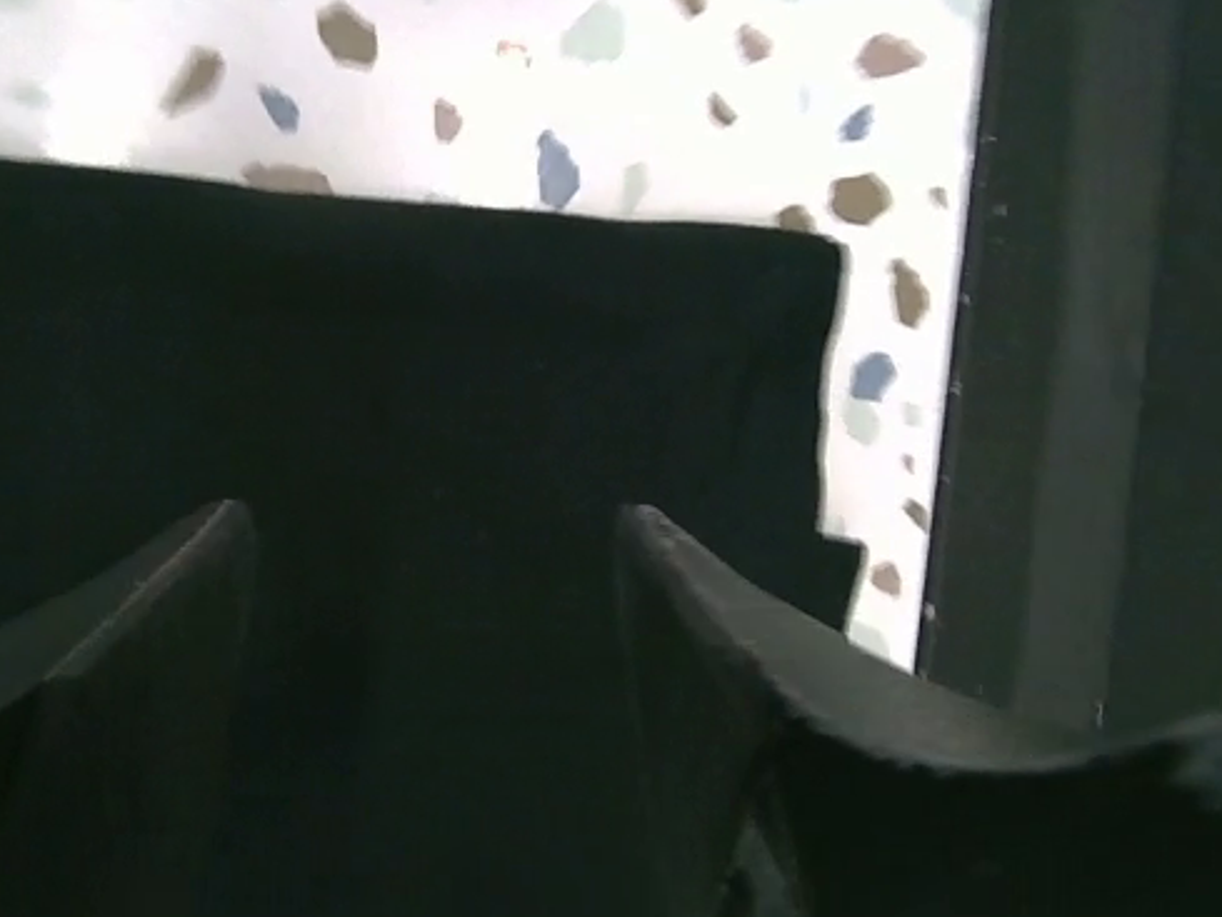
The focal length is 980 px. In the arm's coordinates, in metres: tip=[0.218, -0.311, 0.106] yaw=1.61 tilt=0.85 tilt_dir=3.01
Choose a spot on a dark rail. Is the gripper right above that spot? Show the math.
Dark rail: pixel (1095, 256)
Going straight down, the gripper lands at: (374, 461)
Gap right in the picture ≈ 0.211 m
Gap up in the picture ≈ 0.057 m
Picture right, in the arm's axes = (cos(yaw), sin(yaw)) = (cos(1.61), sin(1.61)) = (-0.039, 0.999)
Picture up, in the arm's axes = (-sin(yaw), cos(yaw)) = (-0.999, -0.039)
Move = gap right × picture right + gap up × picture up = 0.211 × (-0.039, 0.999) + 0.057 × (-0.999, -0.039) = (-0.065, 0.209) m
Goal = tip + move = (0.218, -0.311) + (-0.065, 0.209) = (0.153, -0.102) m
Length of the move = √((-0.065)² + 0.209²) = 0.219 m
Lined up (within 0.02 m)? 0.219 ≥ 0.02, so no
